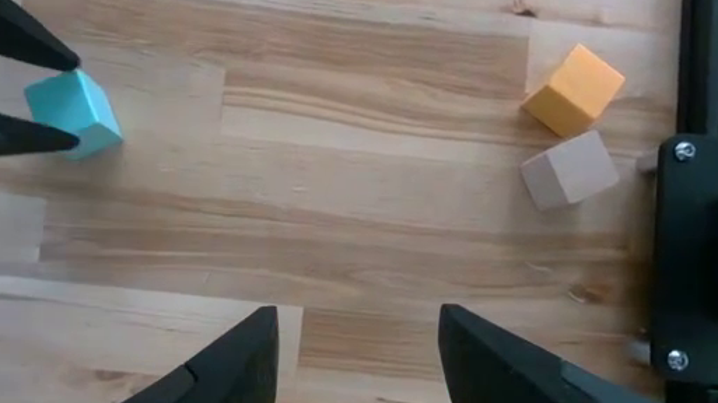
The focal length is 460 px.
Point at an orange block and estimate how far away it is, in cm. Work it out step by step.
Pixel: (577, 87)
Edge pixels: (550, 75), (600, 113)
Span in pixels = √((600 - 550)² + (113 - 75)²) = 63 px
Real span ≈ 3.2 cm
Distance = focal length · real span / span in pixels = 460 · 3.2 / 63 = 23.4 cm
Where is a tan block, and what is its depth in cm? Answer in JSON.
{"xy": [568, 170], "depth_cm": 22.6}
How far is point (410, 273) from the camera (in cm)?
24.9
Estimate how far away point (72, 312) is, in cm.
24.2
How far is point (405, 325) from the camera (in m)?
0.25
